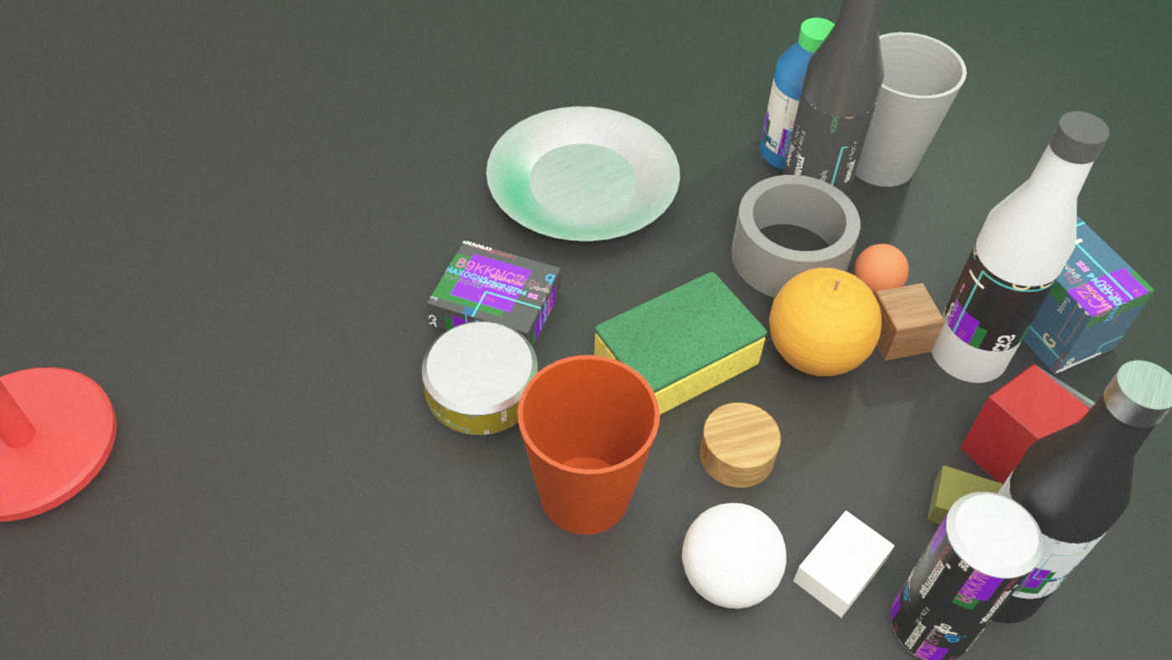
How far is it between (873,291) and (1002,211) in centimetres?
15.1

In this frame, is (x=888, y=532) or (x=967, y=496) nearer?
(x=967, y=496)

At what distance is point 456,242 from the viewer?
892mm

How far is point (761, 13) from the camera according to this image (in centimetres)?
110.1

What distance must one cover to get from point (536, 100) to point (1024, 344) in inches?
19.32

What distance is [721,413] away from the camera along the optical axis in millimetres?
756

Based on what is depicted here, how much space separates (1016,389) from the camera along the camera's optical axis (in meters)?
0.726

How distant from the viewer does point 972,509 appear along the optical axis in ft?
1.945

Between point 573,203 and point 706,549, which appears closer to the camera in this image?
point 706,549

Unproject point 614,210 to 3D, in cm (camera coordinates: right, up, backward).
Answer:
(2.4, 10.4, -91.3)

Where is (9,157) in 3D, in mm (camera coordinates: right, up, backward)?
(-518, 155, -944)

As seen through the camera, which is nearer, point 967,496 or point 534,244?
point 967,496

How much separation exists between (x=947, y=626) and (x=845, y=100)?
0.401 m

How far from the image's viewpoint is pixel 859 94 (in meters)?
0.810

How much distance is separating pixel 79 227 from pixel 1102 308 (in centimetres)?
82.1

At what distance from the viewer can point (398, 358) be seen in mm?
815

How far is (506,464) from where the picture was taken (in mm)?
759
